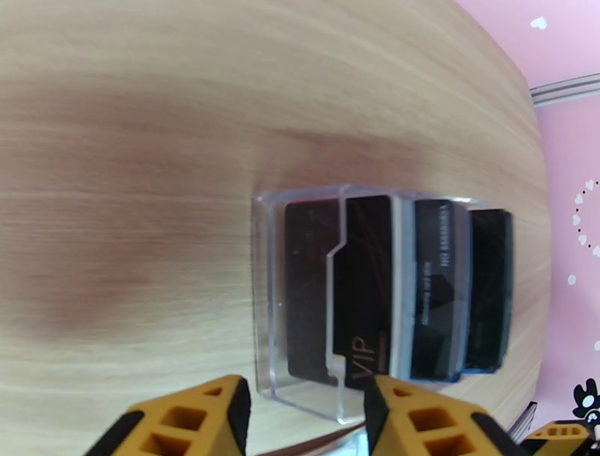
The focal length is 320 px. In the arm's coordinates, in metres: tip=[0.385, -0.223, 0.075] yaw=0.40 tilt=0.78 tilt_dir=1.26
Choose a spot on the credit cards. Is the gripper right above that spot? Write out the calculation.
Credit cards: at (367, 285)
Spot straight below the gripper: (234, 343)
Offset right in the picture ≈ 0.039 m
Offset up in the picture ≈ 0.031 m
Picture right, in the arm's axes = (cos(yaw), sin(yaw)) = (cos(0.40), sin(0.40)) = (0.921, 0.389)
Picture up, in the arm's axes = (-sin(yaw), cos(yaw)) = (-0.389, 0.921)
Move = offset right × picture right + offset up × picture up = 0.039 × (0.921, 0.389) + 0.031 × (-0.389, 0.921) = (0.024, 0.044) m
New position = tip + move = (0.385, -0.223) + (0.024, 0.044) = (0.409, -0.179) m
Distance to move = √(0.024² + 0.044²) = 0.050 m
Lined up (within 0.02 m)? 0.050 ≥ 0.02, so no
